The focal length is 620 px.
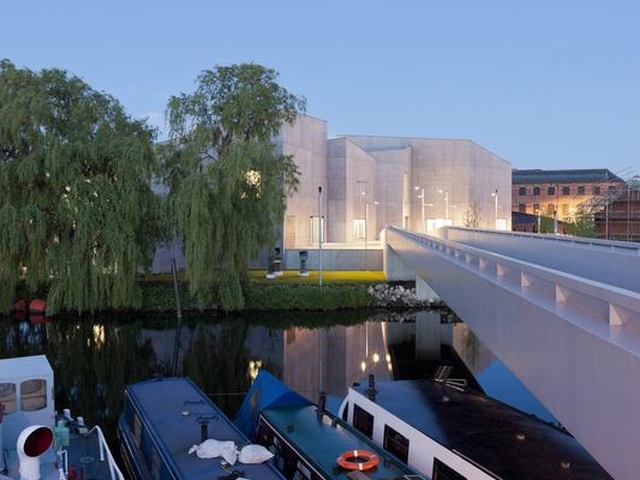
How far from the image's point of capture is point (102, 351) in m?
28.5

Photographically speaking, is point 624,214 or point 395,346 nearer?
point 395,346

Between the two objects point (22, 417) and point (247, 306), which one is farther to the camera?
point (247, 306)

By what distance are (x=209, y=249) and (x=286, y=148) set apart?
63.5ft

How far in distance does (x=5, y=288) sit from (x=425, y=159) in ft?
165

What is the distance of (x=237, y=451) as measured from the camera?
399 inches

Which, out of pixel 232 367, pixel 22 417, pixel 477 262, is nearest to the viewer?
pixel 22 417

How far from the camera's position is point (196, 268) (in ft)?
114

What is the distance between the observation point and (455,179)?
7194cm

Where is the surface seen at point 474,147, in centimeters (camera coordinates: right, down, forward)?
(1809, -1087, 7227)

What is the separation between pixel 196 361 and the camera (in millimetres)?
26895

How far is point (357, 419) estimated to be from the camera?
13.8 meters

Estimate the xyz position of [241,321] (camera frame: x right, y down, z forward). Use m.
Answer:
(-4.50, 4.68, 36.01)

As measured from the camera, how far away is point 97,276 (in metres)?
34.2

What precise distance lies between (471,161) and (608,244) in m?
55.0

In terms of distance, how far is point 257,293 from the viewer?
39088 millimetres

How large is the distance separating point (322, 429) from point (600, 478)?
17.2ft

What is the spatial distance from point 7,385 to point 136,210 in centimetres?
2506

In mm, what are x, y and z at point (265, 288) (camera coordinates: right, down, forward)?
(-3414, 3077, 39421)

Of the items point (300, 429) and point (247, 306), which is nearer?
point (300, 429)

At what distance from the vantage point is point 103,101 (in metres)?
37.3

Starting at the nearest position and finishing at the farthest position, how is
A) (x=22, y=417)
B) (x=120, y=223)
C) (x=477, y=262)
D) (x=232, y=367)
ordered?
(x=22, y=417)
(x=477, y=262)
(x=232, y=367)
(x=120, y=223)

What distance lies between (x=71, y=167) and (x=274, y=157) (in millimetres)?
11322
